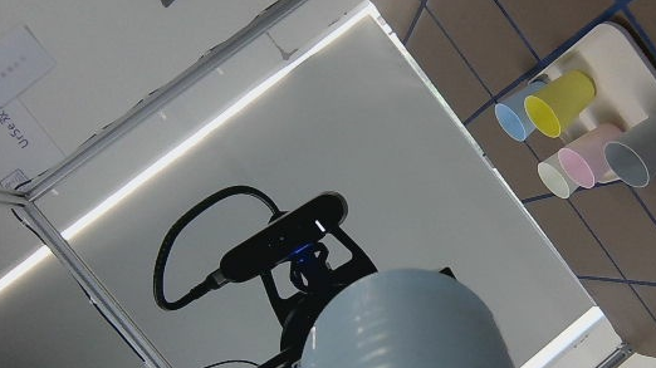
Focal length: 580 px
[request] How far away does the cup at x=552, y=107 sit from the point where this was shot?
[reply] The cup at x=552, y=107 sits about 85.5 cm away.
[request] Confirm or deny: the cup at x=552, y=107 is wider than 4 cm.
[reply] yes
